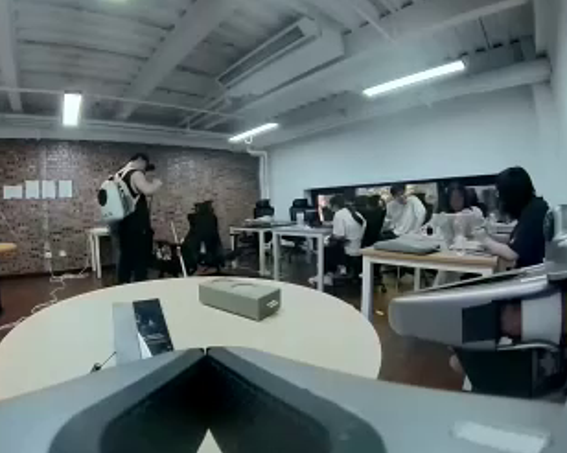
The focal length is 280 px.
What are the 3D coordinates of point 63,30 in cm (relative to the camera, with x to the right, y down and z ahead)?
(-203.0, -197.2, 177.0)

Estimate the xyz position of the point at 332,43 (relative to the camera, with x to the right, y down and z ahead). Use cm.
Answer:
(57.6, -181.1, 255.2)

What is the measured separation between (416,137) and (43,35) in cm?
525.3

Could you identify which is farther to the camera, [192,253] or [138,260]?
[192,253]

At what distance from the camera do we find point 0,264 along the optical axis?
2803 millimetres

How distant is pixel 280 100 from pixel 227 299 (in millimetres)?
4364

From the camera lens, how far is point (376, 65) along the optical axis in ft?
11.246

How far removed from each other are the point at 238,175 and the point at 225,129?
1.066 metres

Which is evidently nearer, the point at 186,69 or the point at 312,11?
the point at 312,11

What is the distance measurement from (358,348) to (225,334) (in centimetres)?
31.1

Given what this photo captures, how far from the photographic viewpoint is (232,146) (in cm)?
575.0

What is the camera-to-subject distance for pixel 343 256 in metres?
3.225

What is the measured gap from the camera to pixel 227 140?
5.631 metres

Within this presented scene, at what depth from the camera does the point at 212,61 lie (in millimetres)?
3082

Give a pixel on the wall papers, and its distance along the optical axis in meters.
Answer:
(48,190), 3.342 meters

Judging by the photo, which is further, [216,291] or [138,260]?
[138,260]

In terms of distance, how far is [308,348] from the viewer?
61.5 centimetres

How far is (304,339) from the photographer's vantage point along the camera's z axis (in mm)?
658
